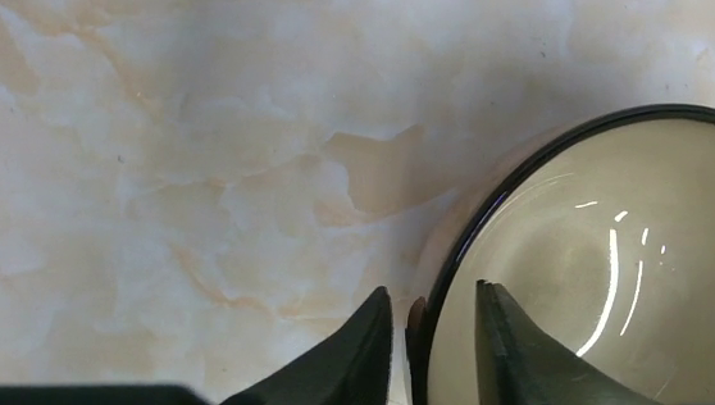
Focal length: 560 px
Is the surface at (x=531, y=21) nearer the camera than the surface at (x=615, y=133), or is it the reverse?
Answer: Pretty sure it's the surface at (x=615, y=133).
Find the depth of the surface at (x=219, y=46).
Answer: The depth is 16.8 centimetres.
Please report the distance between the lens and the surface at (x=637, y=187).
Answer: I'd estimate 16.4 centimetres.
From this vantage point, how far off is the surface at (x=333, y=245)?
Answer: Maybe 18.2 centimetres.
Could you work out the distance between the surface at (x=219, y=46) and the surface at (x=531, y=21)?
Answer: Around 9.8 centimetres, point to point.
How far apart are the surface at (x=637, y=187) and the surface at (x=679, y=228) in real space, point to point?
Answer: I'd say 2.2 centimetres.
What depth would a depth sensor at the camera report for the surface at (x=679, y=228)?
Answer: That's 16.8 centimetres.
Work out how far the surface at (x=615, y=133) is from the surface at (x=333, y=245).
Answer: Approximately 9.3 centimetres.
